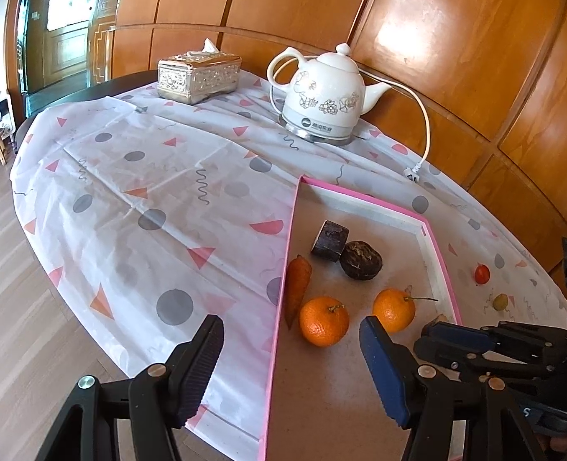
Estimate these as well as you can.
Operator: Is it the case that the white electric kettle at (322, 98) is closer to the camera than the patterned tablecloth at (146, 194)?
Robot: nope
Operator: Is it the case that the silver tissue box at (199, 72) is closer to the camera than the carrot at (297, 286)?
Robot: nope
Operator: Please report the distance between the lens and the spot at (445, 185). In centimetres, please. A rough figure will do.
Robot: The depth is 49 centimetres.
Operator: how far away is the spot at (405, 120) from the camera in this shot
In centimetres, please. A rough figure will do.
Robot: 49 centimetres from the camera.
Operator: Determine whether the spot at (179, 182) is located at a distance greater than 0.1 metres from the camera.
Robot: yep
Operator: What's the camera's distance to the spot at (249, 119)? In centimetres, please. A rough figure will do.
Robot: 45 centimetres, roughly.
